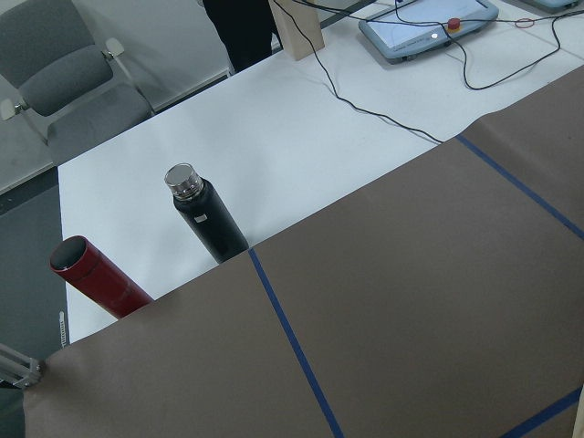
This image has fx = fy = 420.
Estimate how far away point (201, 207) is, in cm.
67.2
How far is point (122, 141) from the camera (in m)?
1.182
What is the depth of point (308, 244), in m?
0.670
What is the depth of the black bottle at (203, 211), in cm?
68.6
